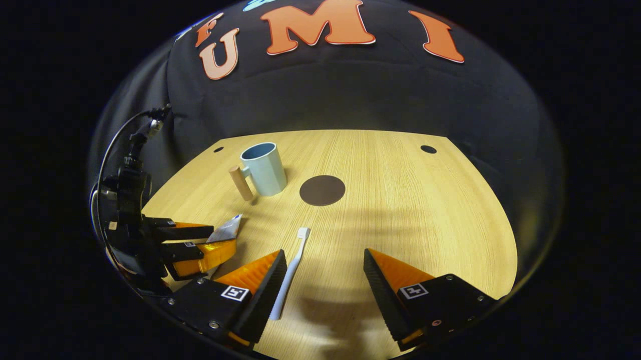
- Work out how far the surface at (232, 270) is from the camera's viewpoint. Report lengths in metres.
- 0.175 metres.
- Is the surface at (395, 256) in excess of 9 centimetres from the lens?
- Yep.
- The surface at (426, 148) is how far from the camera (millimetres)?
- 364 millimetres.
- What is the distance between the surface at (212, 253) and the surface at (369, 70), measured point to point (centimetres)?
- 53.9 centimetres.
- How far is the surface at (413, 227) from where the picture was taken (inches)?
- 7.9 inches.
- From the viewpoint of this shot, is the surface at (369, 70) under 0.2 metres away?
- Nope.
